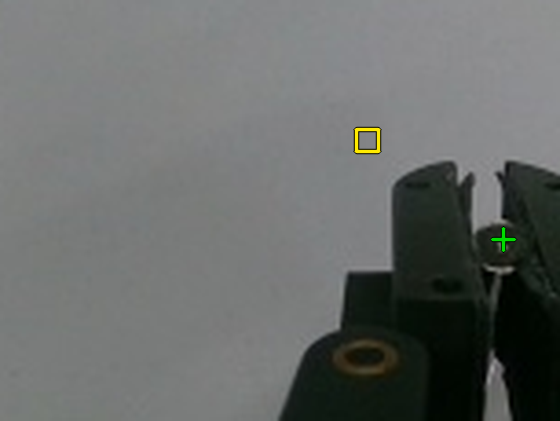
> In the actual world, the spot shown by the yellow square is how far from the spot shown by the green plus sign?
7.0 centimetres.
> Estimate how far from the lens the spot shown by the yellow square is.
15.9 centimetres.
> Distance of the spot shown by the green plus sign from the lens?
9.2 centimetres.
